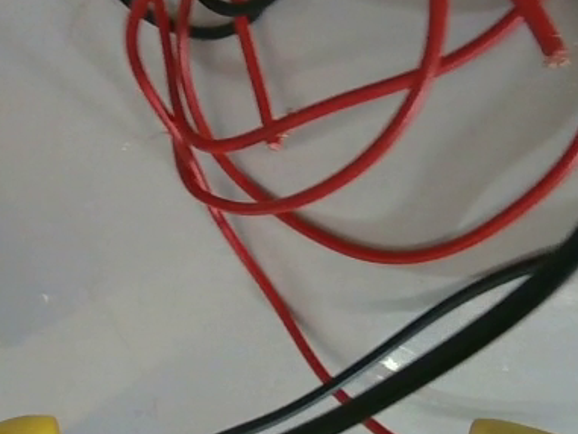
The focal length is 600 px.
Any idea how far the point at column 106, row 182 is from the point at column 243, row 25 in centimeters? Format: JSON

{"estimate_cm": 9.0}

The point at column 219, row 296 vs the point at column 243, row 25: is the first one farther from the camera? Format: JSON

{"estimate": true}

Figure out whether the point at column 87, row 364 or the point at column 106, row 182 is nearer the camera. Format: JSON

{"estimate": "point at column 106, row 182"}

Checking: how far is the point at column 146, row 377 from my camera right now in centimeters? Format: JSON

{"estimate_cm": 23.9}

